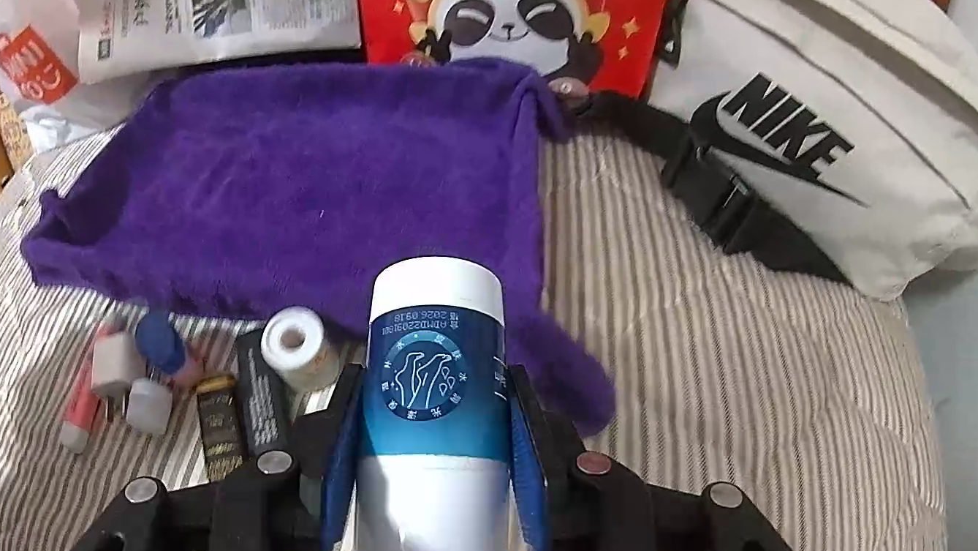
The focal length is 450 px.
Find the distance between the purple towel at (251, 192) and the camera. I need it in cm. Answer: 28.5 cm.
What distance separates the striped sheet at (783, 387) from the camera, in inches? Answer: 7.3 in.
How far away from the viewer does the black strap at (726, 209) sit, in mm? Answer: 233 mm.
